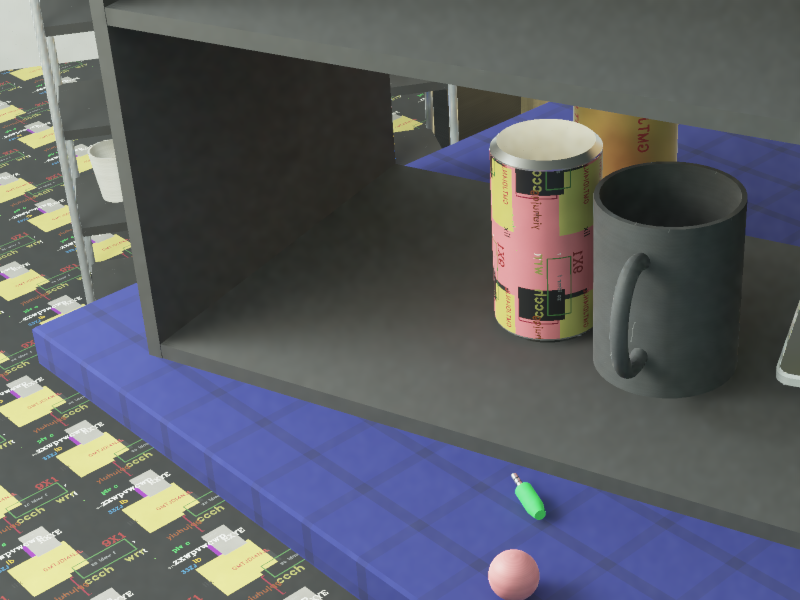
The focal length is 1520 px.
[request] Depth estimate for the surface at x=261, y=328, please. Report lengths in millimetres.
[reply] About 957 mm
[request] What depth does the camera see the surface at x=119, y=210 at in millimetres?
[reply] About 2254 mm
[request] How much distance separates the camera from the mug @ x=668, y=277 in millimetres?
[reply] About 824 mm
[request] am i right that the surface at x=795, y=264 is further from camera than the plug @ x=529, y=498
Write 1 for yes and 0 for no.
[reply] 1
[request] Tell me the distance between the can @ x=544, y=227 and the mug @ x=668, y=277. Report lengths in millimetres.
[reply] About 88 mm
